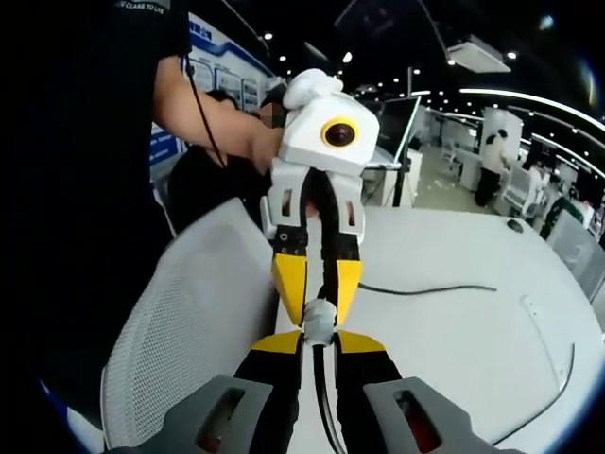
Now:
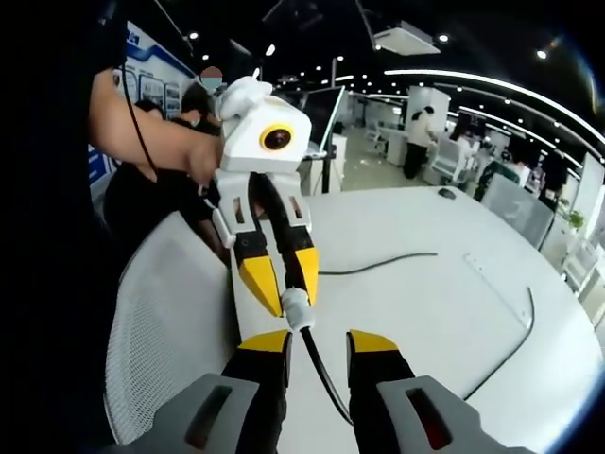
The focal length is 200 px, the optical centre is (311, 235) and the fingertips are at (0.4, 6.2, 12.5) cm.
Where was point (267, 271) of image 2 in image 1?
[299, 273]
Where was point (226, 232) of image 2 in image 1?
[268, 222]
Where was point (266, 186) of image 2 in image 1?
[323, 185]
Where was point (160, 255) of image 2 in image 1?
[212, 236]
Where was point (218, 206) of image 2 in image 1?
[267, 194]
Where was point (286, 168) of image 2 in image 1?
[348, 170]
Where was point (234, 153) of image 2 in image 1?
[293, 143]
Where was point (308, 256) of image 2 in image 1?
[350, 268]
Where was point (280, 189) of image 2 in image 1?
[338, 191]
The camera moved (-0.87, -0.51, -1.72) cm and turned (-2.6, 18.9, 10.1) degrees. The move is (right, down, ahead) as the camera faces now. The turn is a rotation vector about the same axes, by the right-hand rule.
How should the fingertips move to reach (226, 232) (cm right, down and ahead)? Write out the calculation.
Same point in image 1: (268, 222)
Lens distortion: too large to triangulate
Depth by eye ≈ 13.6 cm
Right of the camera ≈ -6.2 cm
Down from the camera ≈ -0.3 cm
From the fingertips = (right, down, depth) − fingertips = (-6.2, -0.3, 13.6) − (0.4, 6.2, 12.5) = (-6.6, -6.5, 1.1) cm
Would closing now pinch that exact spot? no
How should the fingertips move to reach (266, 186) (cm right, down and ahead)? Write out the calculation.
Same point in image 1: (323, 185)
Lens distortion: too large to triangulate
Depth by eye ≈ 17.1 cm
Right of the camera ≈ -4.0 cm
Down from the camera ≈ -4.3 cm
From the fingertips = (right, down, depth) − fingertips = (-4.0, -4.3, 17.1) − (0.4, 6.2, 12.5) = (-4.4, -10.5, 4.6) cm
Would closing now pinch that exact spot? no
